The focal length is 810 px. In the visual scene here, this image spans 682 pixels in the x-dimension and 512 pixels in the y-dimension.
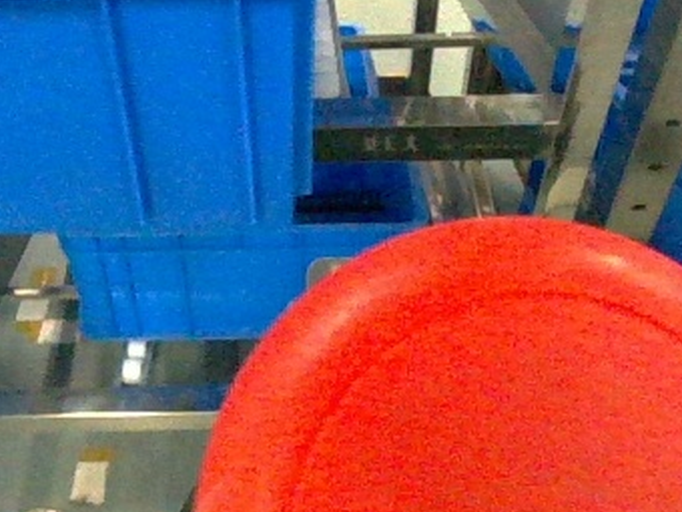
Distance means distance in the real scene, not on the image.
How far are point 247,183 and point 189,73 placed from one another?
2.97 inches

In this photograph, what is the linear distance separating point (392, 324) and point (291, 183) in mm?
403

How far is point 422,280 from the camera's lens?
7.5 cm

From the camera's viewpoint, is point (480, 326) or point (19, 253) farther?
point (19, 253)

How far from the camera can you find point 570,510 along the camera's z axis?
7.3cm

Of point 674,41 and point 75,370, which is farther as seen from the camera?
point 75,370

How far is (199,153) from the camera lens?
44.8cm

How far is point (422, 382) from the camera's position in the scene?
0.243 feet

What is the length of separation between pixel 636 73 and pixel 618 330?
2.147 ft

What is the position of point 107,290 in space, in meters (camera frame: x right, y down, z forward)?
(-0.276, 0.040, 0.949)

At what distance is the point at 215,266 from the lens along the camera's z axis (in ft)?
3.048

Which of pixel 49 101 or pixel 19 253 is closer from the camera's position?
pixel 49 101

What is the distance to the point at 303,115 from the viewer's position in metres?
0.456

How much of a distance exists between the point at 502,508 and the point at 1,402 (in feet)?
3.159

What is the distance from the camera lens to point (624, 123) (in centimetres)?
70.2

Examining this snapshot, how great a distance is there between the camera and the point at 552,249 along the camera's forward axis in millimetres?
75

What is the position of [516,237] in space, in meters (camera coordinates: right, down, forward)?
(0.017, -0.002, 0.077)

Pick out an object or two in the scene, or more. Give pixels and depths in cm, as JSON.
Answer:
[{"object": "large deep blue bin", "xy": [11, 41], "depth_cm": 40.0}, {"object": "metal shelf", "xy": [680, 3], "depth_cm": 60.6}, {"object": "round red button cap", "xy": [528, 472], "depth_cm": 7.4}]
